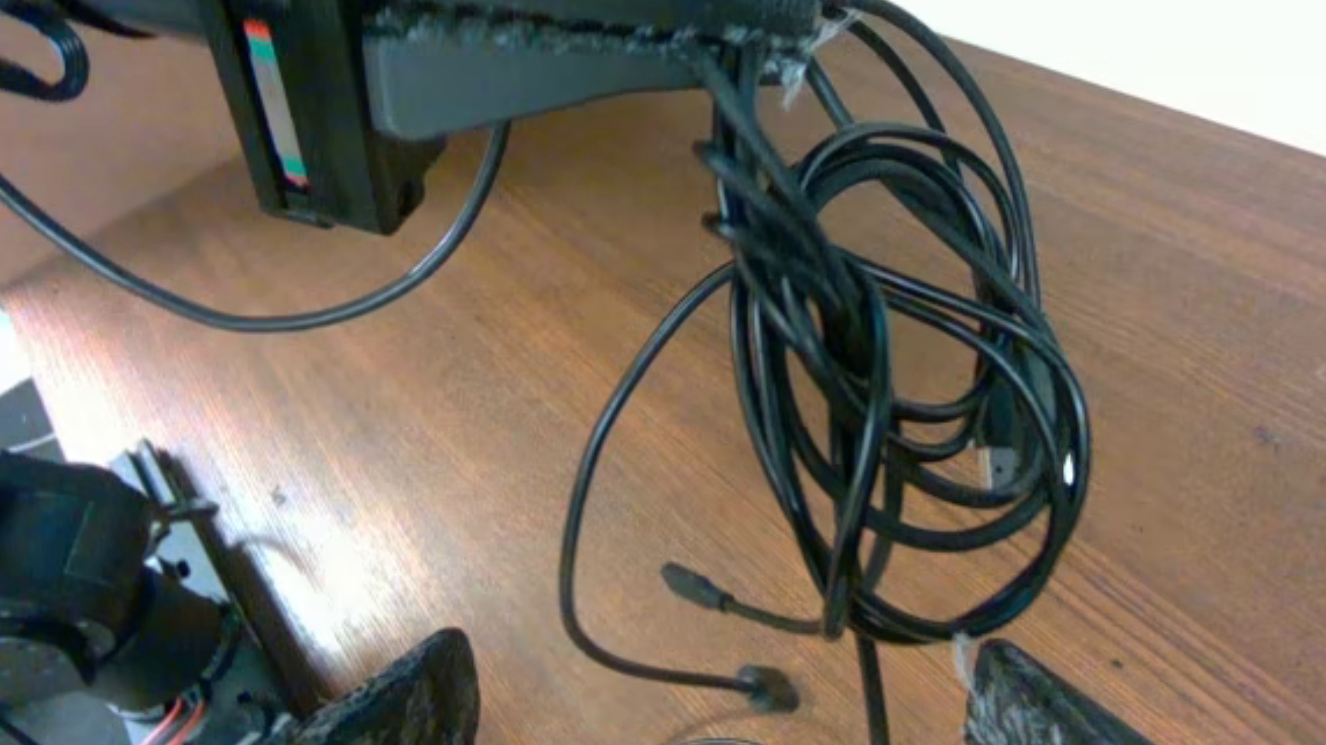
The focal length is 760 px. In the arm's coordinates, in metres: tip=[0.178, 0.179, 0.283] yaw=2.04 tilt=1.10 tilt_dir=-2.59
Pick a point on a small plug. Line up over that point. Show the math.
Small plug: pixel (690, 583)
Spot straight below the gripper: below the image
Error right in the image ≈ -0.070 m
Error up in the image ≈ 0.148 m
Image right, in the arm's axes = (cos(yaw), sin(yaw)) = (cos(2.04), sin(2.04)) = (-0.452, 0.892)
Image up, in the arm's axes = (-sin(yaw), cos(yaw)) = (-0.892, -0.452)
Move = error right · image right + error up · image up = -0.070 · (-0.452, 0.892) + 0.148 · (-0.892, -0.452) = (-0.100, -0.129) m
New position = tip + move = (0.178, 0.179) + (-0.100, -0.129) = (0.078, 0.050) m
Length of the move = √((-0.100)² + (-0.129)²) = 0.163 m
Already lined up (within 0.02 m)? 0.163 ≥ 0.02, so no
